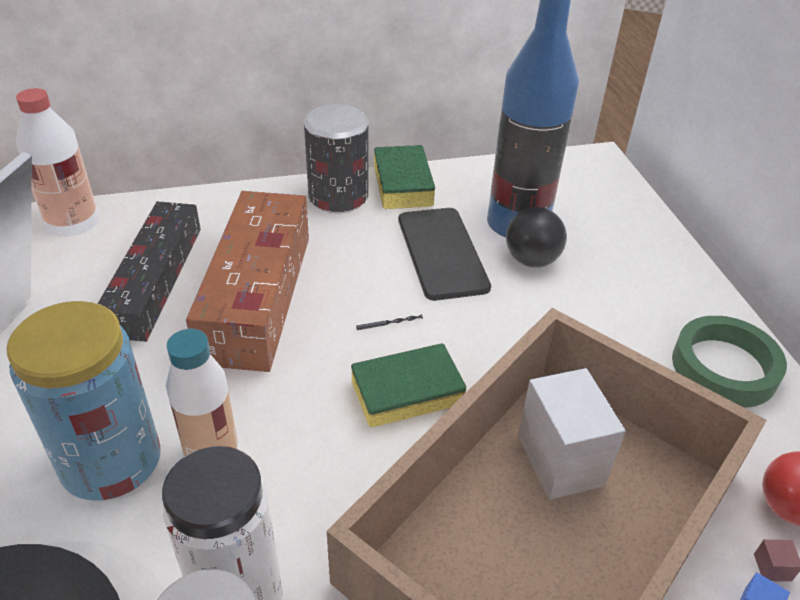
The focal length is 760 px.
the block at (569,433) camera distance (millimetres): 590
lens-to-surface at (640,325) distance (millimetres): 796
the jar at (85,398) z distance from camera (millimetres): 540
Distance (the surface at (289,180), the sponge at (407,384)) (millimetres): 390
depth at the sponge at (407,384) (millimetres): 694
